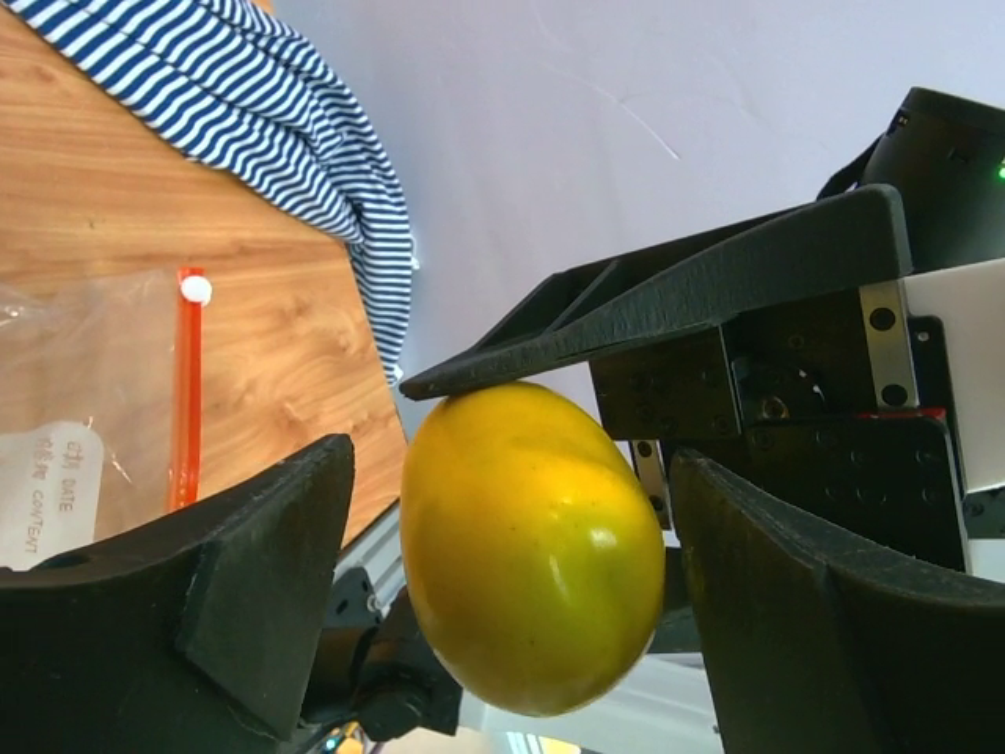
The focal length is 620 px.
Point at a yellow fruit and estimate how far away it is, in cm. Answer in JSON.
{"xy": [531, 538], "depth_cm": 10.4}
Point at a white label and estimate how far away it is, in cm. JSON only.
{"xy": [51, 464], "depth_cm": 24.4}
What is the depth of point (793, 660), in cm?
8.6
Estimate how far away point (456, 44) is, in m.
0.606
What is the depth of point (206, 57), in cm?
44.9
